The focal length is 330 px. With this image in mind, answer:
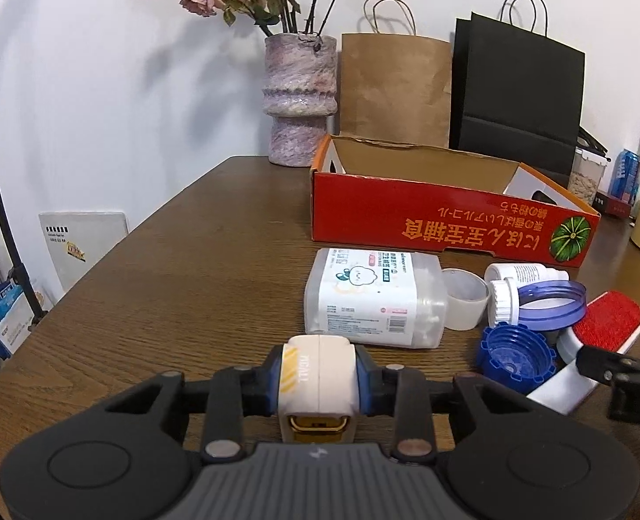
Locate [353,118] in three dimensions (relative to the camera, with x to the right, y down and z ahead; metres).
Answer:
(0.062, -0.262, 0.563)

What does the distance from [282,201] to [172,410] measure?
358 mm

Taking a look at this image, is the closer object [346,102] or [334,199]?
[334,199]

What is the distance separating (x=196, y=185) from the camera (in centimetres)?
47.5

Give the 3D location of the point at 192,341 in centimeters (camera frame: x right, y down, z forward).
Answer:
(-8.3, 5.2, 19.7)

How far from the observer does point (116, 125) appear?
2.145 ft

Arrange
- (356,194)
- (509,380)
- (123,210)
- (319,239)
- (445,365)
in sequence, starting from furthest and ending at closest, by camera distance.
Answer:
(123,210) > (319,239) > (356,194) > (445,365) > (509,380)

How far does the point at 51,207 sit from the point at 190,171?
0.57m

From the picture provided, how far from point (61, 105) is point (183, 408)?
3.234ft

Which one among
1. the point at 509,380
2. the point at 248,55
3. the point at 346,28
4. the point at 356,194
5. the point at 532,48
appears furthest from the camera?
the point at 248,55

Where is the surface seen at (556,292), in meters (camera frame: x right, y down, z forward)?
(0.181, 0.023, 0.203)

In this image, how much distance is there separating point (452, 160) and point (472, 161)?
1.35 inches

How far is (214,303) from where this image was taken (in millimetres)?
232

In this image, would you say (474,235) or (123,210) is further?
(123,210)

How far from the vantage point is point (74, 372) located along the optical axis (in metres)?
0.16

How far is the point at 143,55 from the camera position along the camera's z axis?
0.56 metres

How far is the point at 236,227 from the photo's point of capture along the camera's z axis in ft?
1.13

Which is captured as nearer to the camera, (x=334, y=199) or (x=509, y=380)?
(x=509, y=380)

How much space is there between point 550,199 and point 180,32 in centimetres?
76.1

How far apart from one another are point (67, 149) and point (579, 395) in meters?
1.10

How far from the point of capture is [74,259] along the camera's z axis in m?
0.86

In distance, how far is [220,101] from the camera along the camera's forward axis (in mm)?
618

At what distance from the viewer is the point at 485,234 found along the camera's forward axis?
295 millimetres
